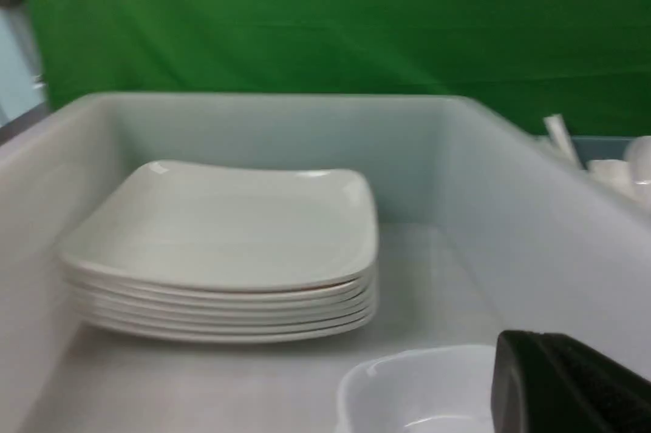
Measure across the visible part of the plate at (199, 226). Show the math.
Physical size: about 24.9 cm
Edge pixels: (86, 220), (377, 235)
Size in the image = sqrt((377 - 86)^2 + (235 - 220)^2) = 291 px
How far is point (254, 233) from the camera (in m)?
0.52
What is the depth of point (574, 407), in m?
0.09
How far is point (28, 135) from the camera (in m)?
0.43
